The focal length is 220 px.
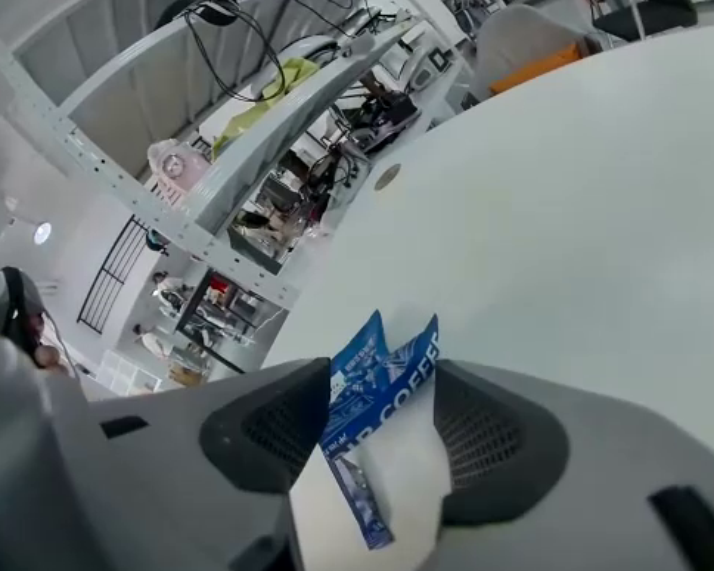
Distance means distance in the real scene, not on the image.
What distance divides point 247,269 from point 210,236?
10.2 cm

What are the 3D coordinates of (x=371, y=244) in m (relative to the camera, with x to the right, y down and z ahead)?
(0.018, -0.052, 0.277)

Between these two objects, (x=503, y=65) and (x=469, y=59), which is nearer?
(x=503, y=65)

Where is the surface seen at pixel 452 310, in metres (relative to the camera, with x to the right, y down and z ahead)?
(0.064, 0.018, 0.142)

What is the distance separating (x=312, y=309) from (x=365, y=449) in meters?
0.212

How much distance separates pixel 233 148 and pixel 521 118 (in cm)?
54.1

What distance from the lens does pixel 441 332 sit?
0.141 metres

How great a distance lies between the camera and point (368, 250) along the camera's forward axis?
0.900 feet

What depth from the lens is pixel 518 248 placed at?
11.9 centimetres

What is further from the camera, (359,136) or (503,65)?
(359,136)

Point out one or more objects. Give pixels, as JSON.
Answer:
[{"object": "wrapper", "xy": [373, 393]}]

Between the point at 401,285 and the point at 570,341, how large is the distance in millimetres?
134

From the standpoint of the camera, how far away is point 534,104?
141 millimetres

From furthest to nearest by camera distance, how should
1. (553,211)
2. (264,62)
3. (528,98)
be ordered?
1. (264,62)
2. (528,98)
3. (553,211)

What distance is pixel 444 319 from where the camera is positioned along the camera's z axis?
0.472ft

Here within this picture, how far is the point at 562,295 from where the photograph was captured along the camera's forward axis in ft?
0.288

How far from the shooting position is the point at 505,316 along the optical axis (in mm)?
111

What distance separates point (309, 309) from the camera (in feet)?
1.093
